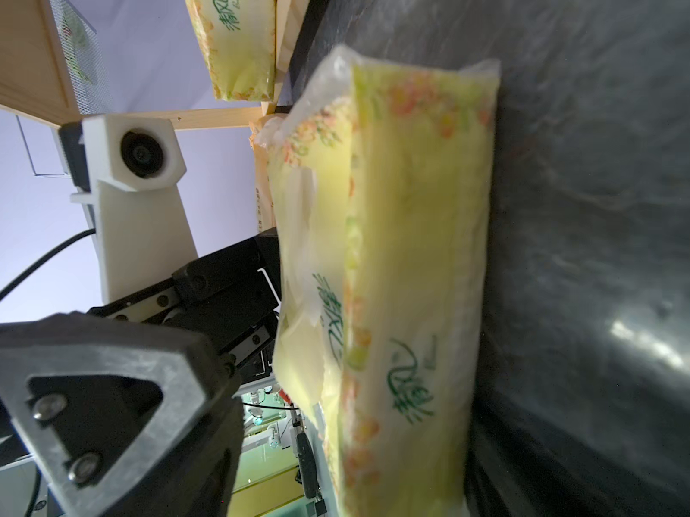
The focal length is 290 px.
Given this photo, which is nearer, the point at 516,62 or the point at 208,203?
the point at 516,62

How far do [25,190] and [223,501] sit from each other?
843mm

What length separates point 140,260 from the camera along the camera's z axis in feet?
0.465

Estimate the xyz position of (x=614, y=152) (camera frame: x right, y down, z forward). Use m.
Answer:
(0.044, -0.016, 0.046)

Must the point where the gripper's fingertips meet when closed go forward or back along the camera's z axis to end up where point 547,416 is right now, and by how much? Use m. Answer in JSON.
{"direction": "back", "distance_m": 0.029}

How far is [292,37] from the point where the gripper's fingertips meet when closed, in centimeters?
17.5

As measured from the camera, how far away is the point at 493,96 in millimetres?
63

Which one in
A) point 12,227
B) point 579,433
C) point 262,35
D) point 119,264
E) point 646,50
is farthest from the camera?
point 12,227

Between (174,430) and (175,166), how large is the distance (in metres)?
0.114

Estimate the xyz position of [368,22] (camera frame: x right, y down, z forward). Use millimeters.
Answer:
(9, -87, 112)

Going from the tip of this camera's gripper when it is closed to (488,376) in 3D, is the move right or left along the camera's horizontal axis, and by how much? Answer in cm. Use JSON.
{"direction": "right", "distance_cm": 4.0}

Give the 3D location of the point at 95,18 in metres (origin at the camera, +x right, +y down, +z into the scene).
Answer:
(-0.506, -0.456, 0.580)

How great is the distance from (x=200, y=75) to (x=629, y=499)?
2.708 ft

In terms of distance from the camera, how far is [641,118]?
4.3 cm

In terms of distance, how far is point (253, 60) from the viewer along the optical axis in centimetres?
18.3

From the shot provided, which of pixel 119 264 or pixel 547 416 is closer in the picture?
pixel 547 416

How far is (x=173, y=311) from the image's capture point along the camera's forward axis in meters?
0.153

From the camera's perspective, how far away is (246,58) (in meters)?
0.180

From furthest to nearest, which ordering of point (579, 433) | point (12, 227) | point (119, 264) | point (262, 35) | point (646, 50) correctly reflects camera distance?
point (12, 227)
point (262, 35)
point (119, 264)
point (579, 433)
point (646, 50)

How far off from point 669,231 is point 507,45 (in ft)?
0.145

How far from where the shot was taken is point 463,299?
0.069 meters

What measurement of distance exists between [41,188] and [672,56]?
90.5cm

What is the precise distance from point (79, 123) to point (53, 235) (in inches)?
28.48

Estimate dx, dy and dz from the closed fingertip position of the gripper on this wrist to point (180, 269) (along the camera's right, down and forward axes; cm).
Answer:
(-8.8, -4.3, 5.7)

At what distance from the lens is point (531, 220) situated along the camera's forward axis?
6.2 centimetres

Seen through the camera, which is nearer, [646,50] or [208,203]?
[646,50]

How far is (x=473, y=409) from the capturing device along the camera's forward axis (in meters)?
0.088
